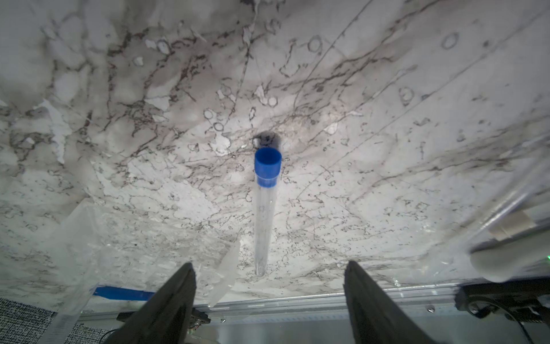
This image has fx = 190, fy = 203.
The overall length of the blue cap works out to 2.2 centimeters.
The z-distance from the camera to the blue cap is 10.6 centimeters.
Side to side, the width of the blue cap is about 1.4 centimeters.
